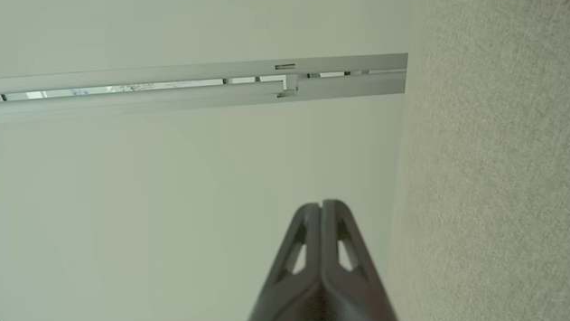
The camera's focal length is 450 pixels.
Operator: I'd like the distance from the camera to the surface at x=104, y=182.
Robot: 89.0 cm.
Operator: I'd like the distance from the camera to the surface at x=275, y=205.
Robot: 93.9 cm.
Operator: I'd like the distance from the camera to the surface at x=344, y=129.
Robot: 85.0 cm.
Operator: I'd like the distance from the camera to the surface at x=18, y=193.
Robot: 89.4 cm.
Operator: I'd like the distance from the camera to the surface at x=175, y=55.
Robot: 78.2 cm.
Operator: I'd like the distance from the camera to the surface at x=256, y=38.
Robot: 76.9 cm.
